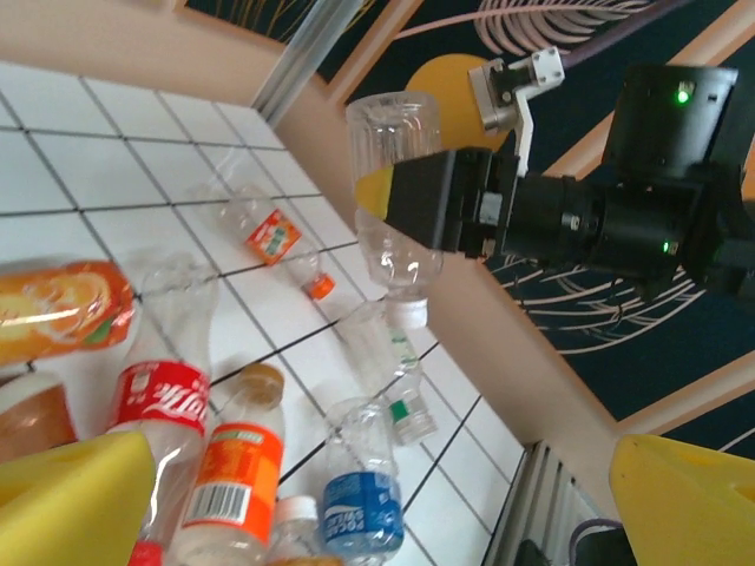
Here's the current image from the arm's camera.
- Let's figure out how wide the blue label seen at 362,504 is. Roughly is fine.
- About 6 centimetres across.
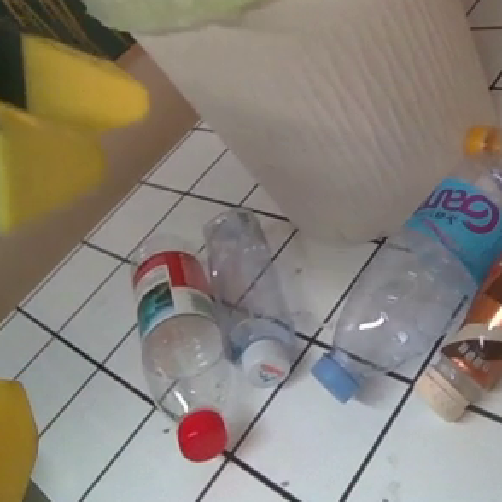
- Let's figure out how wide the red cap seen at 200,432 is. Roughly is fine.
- About 3 centimetres across.
